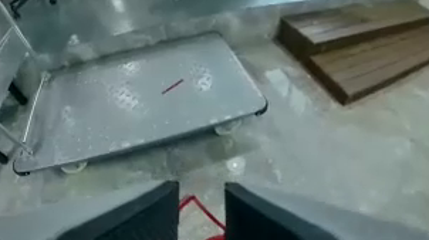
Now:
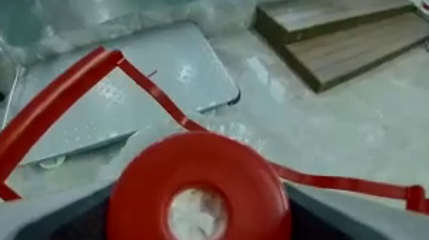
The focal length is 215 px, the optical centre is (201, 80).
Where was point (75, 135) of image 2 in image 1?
[100, 141]
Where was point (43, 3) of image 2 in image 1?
[68, 13]
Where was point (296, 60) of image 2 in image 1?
[321, 72]
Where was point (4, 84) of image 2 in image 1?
[29, 89]
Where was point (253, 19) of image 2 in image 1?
[277, 31]
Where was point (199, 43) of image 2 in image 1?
[225, 54]
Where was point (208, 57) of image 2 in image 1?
[234, 68]
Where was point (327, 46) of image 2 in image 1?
[351, 57]
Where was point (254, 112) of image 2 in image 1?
[280, 124]
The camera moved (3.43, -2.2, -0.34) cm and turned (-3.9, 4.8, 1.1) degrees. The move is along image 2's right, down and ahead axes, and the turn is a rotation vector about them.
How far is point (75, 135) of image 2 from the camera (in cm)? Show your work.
Match in image 1: (100, 141)
Lens distortion: too large to triangulate
Depth ≈ 75.4 cm
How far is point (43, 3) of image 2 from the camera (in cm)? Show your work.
Match in image 1: (68, 13)
Lens distortion: too large to triangulate
Depth ≈ 136.0 cm
